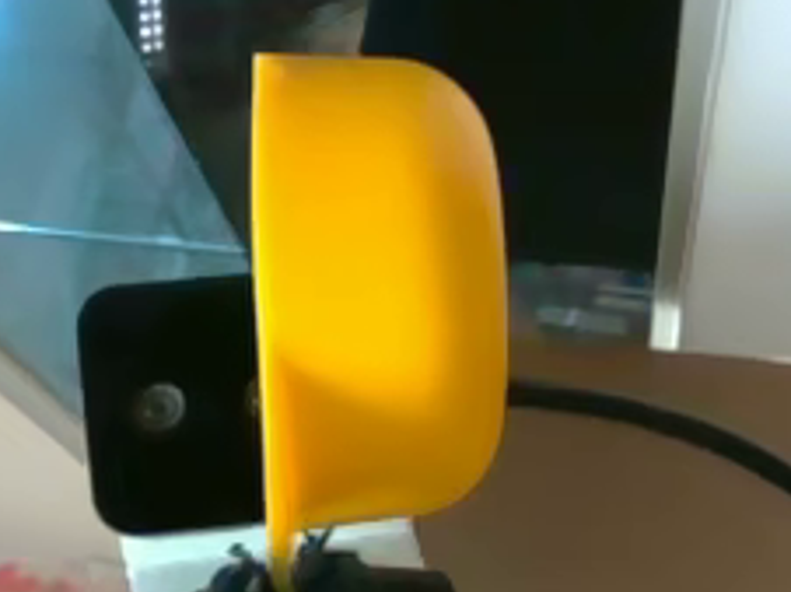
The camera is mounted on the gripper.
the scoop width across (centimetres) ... 2.7
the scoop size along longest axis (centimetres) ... 5.3
